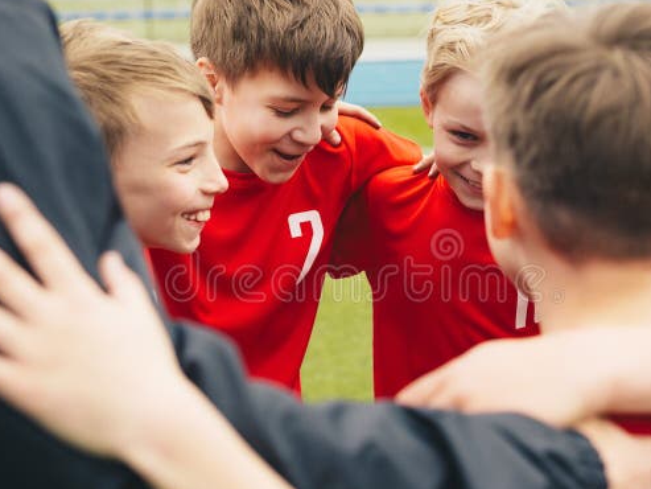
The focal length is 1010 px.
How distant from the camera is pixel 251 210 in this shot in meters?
2.72

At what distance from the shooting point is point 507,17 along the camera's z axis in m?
2.63

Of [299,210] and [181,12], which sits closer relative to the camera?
[299,210]

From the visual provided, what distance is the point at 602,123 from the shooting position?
4.10 ft

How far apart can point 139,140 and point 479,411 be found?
4.02 ft

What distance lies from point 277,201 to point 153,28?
21.6m

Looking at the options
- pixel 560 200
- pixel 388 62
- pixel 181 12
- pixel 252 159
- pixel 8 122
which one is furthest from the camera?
pixel 181 12

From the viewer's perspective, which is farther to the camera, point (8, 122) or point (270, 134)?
point (270, 134)

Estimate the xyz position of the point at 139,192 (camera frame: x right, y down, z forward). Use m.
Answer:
(-0.41, -0.11, 2.26)

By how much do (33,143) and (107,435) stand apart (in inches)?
11.8

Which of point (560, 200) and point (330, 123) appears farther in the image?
point (330, 123)

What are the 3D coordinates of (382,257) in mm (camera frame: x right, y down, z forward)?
(160, 35, 2849)

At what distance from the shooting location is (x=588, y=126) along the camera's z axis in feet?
4.11

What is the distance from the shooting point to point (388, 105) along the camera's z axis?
13.2 meters

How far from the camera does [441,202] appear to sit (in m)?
2.72

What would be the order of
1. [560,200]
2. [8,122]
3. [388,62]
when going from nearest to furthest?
[8,122]
[560,200]
[388,62]

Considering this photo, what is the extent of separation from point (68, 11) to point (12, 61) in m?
25.1

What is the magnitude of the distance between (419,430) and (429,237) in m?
1.61

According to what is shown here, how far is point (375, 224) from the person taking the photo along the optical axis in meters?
2.87

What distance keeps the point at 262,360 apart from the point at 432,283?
51 cm

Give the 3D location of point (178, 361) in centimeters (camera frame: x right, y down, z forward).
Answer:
(-15, 12, 107)

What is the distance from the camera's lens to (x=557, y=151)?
1280mm

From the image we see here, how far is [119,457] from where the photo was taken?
99 cm
